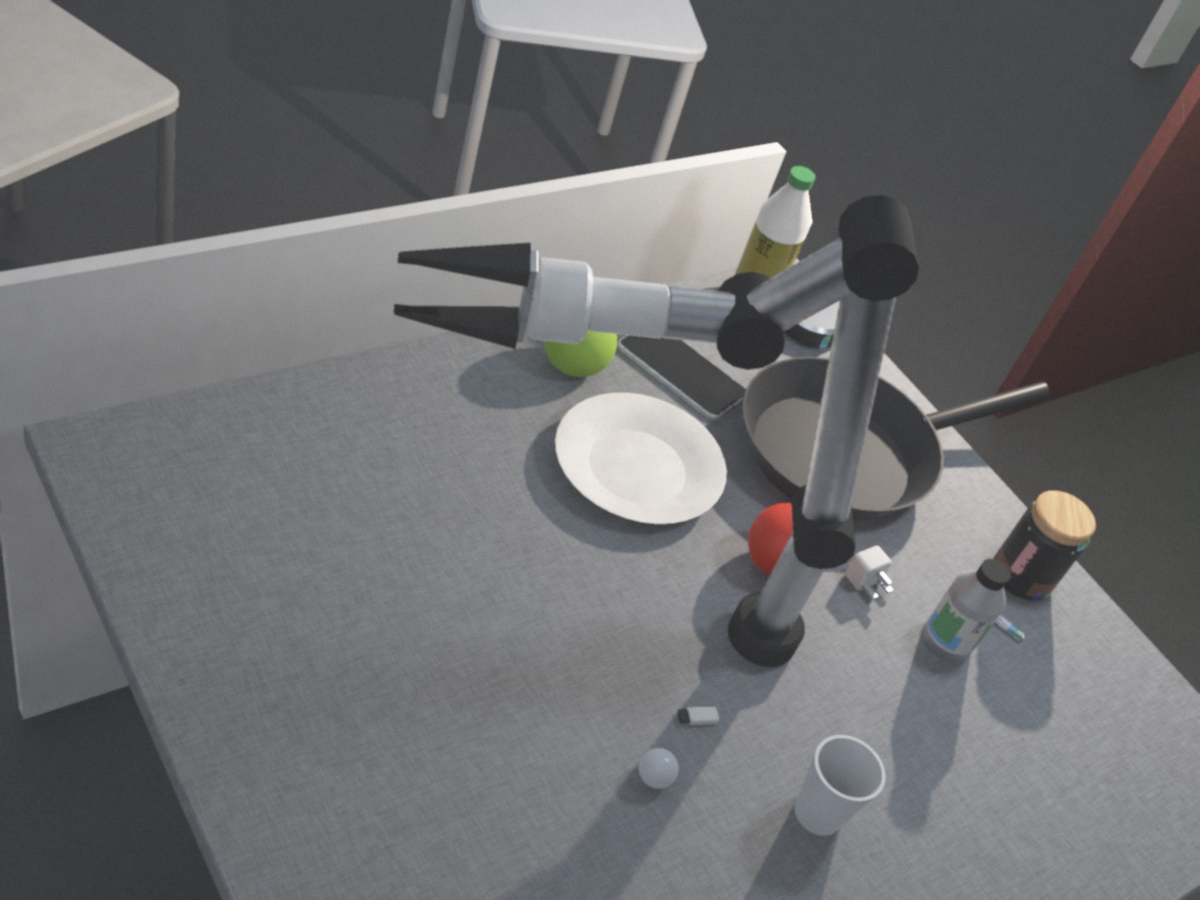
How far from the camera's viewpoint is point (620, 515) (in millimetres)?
1436

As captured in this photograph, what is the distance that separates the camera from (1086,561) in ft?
8.444

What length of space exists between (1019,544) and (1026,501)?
4.000ft

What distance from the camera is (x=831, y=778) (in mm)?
1270

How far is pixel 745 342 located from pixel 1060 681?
0.597 meters

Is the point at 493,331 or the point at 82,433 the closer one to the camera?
the point at 493,331

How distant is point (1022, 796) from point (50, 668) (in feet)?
4.014

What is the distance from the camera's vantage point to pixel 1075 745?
139.8 centimetres

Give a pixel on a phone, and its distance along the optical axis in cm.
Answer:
[685, 373], 163.4 cm

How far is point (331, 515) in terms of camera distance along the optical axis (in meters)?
1.374

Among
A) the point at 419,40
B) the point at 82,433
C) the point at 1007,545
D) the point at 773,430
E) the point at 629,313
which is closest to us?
the point at 629,313

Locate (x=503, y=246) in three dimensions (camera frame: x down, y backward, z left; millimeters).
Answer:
(-158, -1075, 75)

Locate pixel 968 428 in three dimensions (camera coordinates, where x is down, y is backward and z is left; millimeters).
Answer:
(-43, -2758, -732)

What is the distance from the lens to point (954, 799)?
131.8 centimetres

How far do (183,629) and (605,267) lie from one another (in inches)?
31.42

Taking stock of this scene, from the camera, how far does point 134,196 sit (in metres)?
2.641

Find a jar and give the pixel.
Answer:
(1045, 544)

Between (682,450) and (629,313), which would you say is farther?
(682,450)

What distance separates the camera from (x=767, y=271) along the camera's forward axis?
170.0cm
